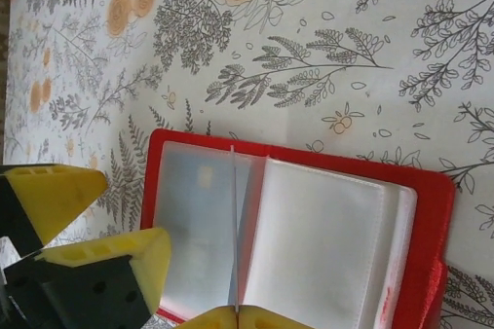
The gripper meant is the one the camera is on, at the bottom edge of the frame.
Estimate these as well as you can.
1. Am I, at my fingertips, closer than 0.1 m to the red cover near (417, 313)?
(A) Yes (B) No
(A)
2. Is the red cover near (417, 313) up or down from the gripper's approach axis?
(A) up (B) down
(B)
